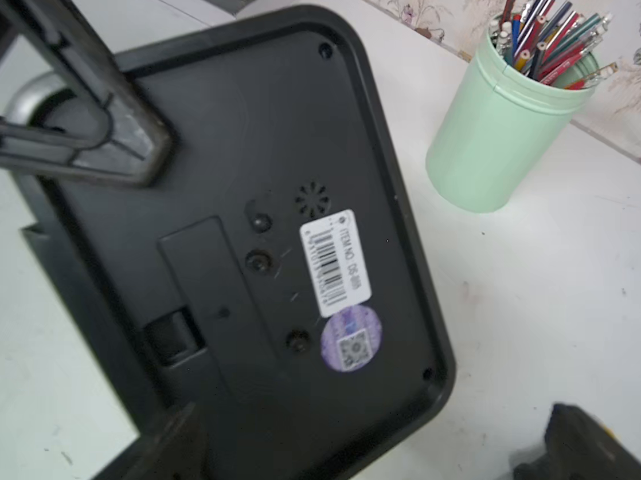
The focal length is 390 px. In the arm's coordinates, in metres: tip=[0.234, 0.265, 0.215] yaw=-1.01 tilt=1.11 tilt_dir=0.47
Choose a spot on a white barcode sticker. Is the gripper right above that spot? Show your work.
White barcode sticker: at (328, 235)
Spot straight below the gripper: (343, 451)
Offset right in the picture ≈ -0.015 m
Offset up in the picture ≈ 0.052 m
Picture right, in the arm's axes = (cos(yaw), sin(yaw)) = (cos(-1.01), sin(-1.01)) = (0.532, -0.847)
Picture up, in the arm's axes = (-sin(yaw), cos(yaw)) = (0.847, 0.532)
Move = offset right × picture right + offset up × picture up = -0.015 × (0.532, -0.847) + 0.052 × (0.847, 0.532) = (0.036, 0.040) m
Target = tip + move = (0.234, 0.265) + (0.036, 0.040) = (0.270, 0.305) m
Distance to move = √(0.036² + 0.040²) = 0.054 m
Lined up (within 0.02 m)? 0.054 ≥ 0.02, so no
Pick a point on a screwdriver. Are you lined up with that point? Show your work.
Screwdriver: at (531, 473)
Spot straight below the gripper: (343, 451)
Offset right in the picture ≈ 0.157 m
Offset up in the picture ≈ 0.007 m (as if seen from straight overhead; perspective puts the point's pixel below the landing spot)
Picture right, in the arm's axes = (cos(yaw), sin(yaw)) = (cos(-1.01), sin(-1.01)) = (0.532, -0.847)
Picture up, in the arm's axes = (-sin(yaw), cos(yaw)) = (0.847, 0.532)
Move = offset right × picture right + offset up × picture up = 0.157 × (0.532, -0.847) + 0.007 × (0.847, 0.532) = (0.089, -0.129) m
Target = tip + move = (0.234, 0.265) + (0.089, -0.129) = (0.323, 0.136) m
Distance to move = √(0.089² + (-0.129)²) = 0.157 m
Lined up (within 0.02 m)? 0.157 ≥ 0.02, so no
